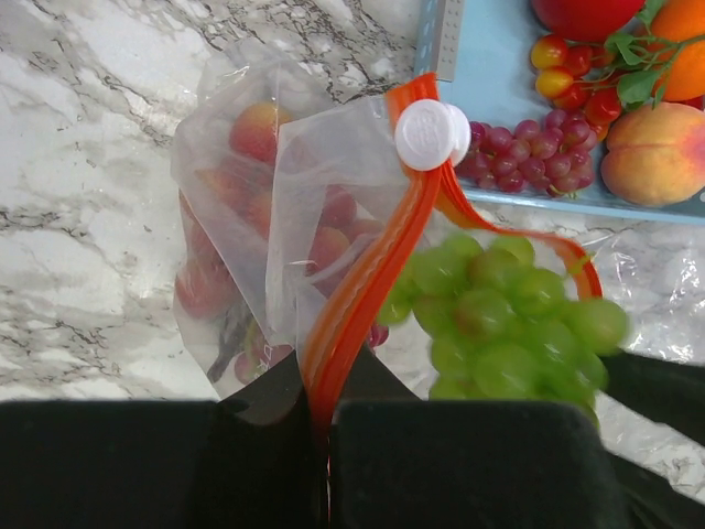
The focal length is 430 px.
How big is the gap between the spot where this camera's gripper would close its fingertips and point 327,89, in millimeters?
220

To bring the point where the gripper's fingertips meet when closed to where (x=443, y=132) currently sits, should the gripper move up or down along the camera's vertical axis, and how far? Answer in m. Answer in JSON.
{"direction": "up", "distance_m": 0.051}

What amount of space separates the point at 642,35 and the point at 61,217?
16.81 inches

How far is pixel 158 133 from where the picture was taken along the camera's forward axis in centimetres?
28.9

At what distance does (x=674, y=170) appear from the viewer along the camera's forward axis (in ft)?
1.044

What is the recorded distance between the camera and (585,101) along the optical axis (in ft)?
1.086

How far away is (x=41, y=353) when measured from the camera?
0.299 metres

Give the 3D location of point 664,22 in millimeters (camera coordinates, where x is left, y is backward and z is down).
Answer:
(-222, -309, -179)

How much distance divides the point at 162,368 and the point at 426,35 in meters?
0.306

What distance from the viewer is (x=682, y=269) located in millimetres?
433

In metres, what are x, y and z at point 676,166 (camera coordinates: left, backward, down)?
(-0.238, -0.318, -0.077)

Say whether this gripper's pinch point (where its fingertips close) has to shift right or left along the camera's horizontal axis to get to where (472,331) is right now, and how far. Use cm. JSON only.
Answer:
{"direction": "right", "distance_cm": 4.4}

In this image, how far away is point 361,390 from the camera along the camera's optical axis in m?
0.082

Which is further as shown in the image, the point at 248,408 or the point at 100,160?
the point at 100,160

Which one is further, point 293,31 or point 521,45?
point 521,45

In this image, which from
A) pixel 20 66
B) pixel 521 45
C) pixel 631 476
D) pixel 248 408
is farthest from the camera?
pixel 521 45

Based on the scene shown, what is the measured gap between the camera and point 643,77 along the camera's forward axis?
0.302m

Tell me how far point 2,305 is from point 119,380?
0.090 metres

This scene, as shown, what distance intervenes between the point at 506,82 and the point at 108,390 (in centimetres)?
38.5

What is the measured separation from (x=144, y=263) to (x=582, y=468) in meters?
0.321

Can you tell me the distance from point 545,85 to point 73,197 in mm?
345

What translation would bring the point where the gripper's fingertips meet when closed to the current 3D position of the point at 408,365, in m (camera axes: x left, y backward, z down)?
(-0.052, -0.226, 0.064)

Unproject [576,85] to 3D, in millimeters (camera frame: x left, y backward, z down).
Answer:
(-167, -325, -140)

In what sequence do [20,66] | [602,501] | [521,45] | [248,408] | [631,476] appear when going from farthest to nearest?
[521,45]
[20,66]
[631,476]
[248,408]
[602,501]

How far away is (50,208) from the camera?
282 mm

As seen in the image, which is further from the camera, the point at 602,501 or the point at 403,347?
the point at 403,347

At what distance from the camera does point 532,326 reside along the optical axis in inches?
5.33
